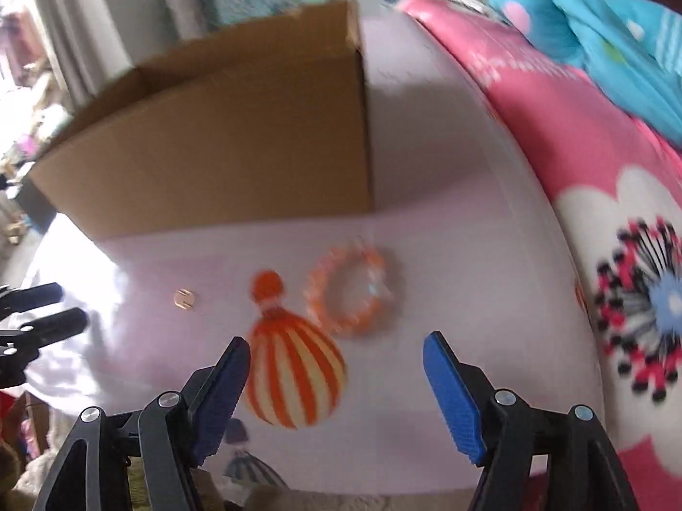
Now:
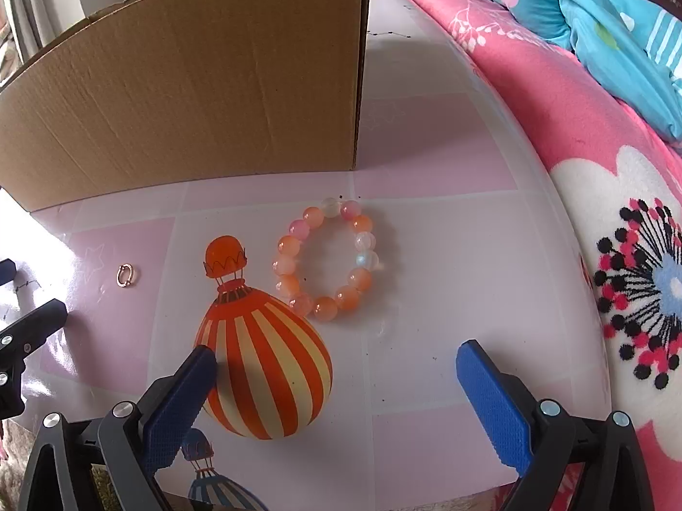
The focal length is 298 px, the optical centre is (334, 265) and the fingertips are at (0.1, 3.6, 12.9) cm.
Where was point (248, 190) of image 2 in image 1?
[285, 233]
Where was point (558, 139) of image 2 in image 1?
[562, 168]
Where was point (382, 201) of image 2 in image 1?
[393, 239]
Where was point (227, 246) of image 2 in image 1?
[268, 278]
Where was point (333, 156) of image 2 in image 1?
[351, 206]
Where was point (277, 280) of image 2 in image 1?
[307, 305]
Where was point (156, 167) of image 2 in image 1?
[211, 213]
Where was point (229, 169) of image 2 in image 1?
[270, 216]
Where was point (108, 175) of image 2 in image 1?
[168, 216]
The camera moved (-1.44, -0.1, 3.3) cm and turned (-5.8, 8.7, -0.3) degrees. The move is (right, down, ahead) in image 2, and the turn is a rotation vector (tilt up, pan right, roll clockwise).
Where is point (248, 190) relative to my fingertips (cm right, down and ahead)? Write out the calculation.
Same point in image 1: (285, 233)
Lens distortion: too large to triangulate
Estimated depth ≈ 15.1 cm
Right of the camera ≈ -4.6 cm
Down from the camera ≈ -4.0 cm
From the fingertips = (right, down, depth) - fingertips = (-4.6, -4.0, 15.1) - (0.1, 3.6, 12.9) = (-4.7, -7.6, 2.2) cm
Between the fingers? no
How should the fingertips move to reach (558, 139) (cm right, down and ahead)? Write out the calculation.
Same point in image 1: (562, 168)
Lens distortion: too large to triangulate
Estimated depth ≈ 16.3 cm
Right of the camera ≈ 17.0 cm
Down from the camera ≈ -9.6 cm
From the fingertips = (right, down, depth) - fingertips = (17.0, -9.6, 16.3) - (0.1, 3.6, 12.9) = (16.9, -13.2, 3.4) cm
Between the fingers? no
